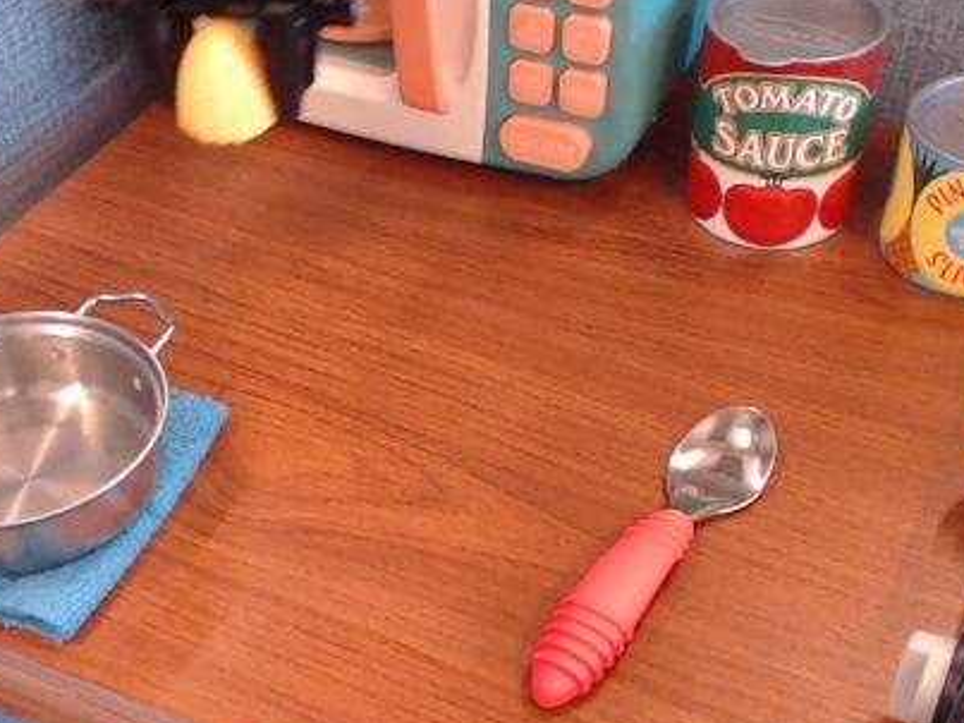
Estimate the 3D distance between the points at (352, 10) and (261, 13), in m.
0.031
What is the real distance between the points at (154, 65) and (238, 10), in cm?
3.9
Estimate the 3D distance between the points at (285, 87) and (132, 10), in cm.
5.8
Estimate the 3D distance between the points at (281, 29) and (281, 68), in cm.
1.7
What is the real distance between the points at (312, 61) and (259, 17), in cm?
4.2
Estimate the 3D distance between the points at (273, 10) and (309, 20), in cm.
1.6
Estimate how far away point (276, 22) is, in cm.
50.0
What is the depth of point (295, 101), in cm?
52.8
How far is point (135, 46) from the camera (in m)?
0.521
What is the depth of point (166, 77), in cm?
53.1
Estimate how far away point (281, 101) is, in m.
0.529
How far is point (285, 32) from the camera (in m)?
0.502
